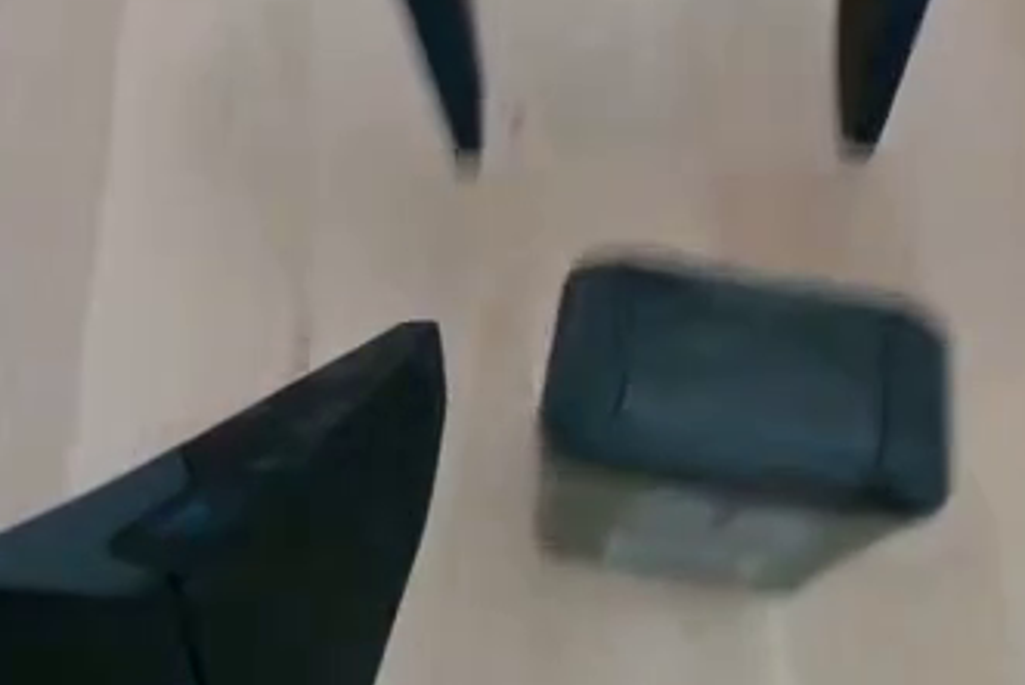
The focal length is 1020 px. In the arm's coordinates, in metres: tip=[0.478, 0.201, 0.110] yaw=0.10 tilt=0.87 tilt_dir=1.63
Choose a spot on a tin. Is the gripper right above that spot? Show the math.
Tin: pixel (744, 413)
Spot straight below the gripper: (716, 464)
Offset right in the picture ≈ 0.004 m
Offset up in the picture ≈ 0.006 m
Picture right, in the arm's axes = (cos(yaw), sin(yaw)) = (cos(0.10), sin(0.10)) = (0.995, 0.100)
Picture up, in the arm's axes = (-sin(yaw), cos(yaw)) = (-0.100, 0.995)
Move = offset right × picture right + offset up × picture up = 0.004 × (0.995, 0.100) + 0.006 × (-0.100, 0.995) = (0.003, 0.006) m
Target = tip + move = (0.478, 0.201) + (0.003, 0.006) = (0.481, 0.207) m
Distance to move = √(0.003² + 0.006²) = 0.007 m
Lined up (within 0.02 m)? 0.007 < 0.02, so yes
